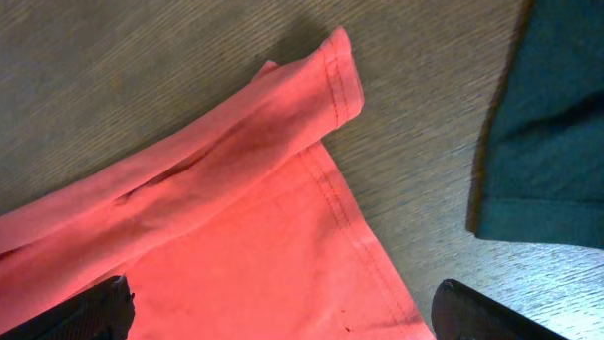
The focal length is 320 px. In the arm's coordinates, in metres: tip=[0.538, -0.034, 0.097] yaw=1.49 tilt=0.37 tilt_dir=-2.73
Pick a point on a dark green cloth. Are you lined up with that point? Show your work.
Dark green cloth: at (542, 185)
Spot straight below the gripper: (313, 217)
Error right in the image: about 0.119 m
Error up in the image: about 0.023 m
Image right, in the arm's axes = (cos(yaw), sin(yaw)) = (cos(1.49), sin(1.49)) = (0.081, 0.997)
Image up, in the arm's axes = (-sin(yaw), cos(yaw)) = (-0.997, 0.081)
Move = error right * image right + error up * image up = 0.119 * (0.081, 0.997) + 0.023 * (-0.997, 0.081) = (-0.013, 0.121) m
New position = tip + move = (0.538, -0.034) + (-0.013, 0.121) = (0.525, 0.087) m
Distance to move = sqrt((-0.013)^2 + 0.121^2) = 0.122 m
Lined up (within 0.02 m)? 0.122 >= 0.02, so no
